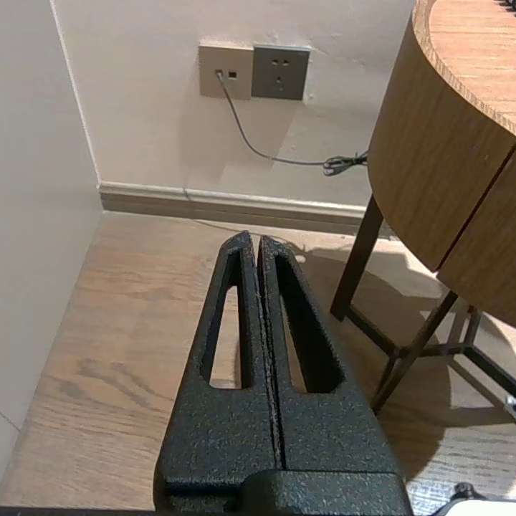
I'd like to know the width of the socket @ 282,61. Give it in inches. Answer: 3.3 inches
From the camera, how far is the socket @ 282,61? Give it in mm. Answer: 719 millimetres
